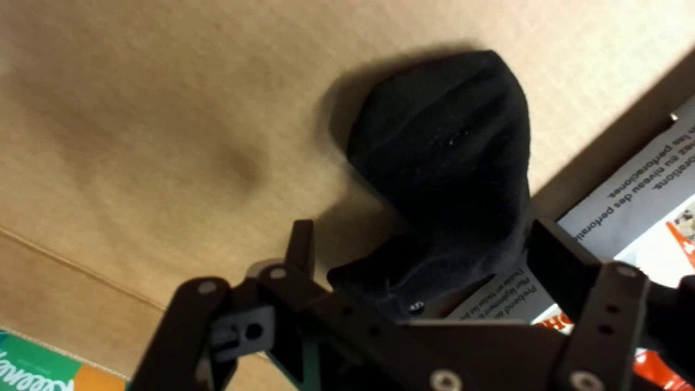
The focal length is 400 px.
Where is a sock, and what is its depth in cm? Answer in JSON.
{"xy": [440, 134], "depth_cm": 16.5}
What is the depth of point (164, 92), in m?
0.17
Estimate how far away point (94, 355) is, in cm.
17.8
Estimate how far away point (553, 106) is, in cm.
18.0
